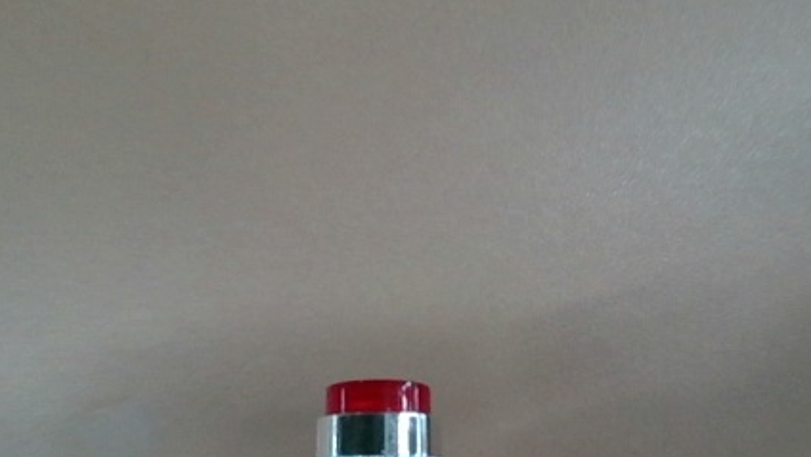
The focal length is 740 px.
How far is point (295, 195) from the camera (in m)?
0.241
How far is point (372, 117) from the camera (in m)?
0.237
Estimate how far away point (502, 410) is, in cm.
24.5
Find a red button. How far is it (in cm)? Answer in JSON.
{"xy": [375, 394], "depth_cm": 15.6}
